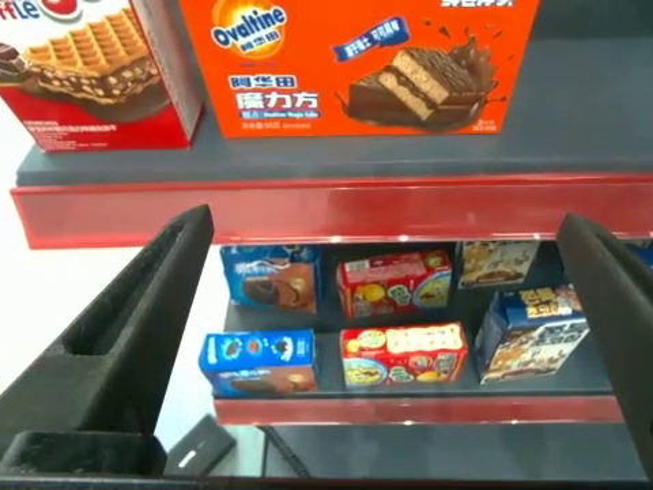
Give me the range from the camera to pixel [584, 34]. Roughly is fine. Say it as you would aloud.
Thirty-four centimetres

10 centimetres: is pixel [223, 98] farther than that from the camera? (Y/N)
Y

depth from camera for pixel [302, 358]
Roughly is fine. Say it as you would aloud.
Fifty-two centimetres

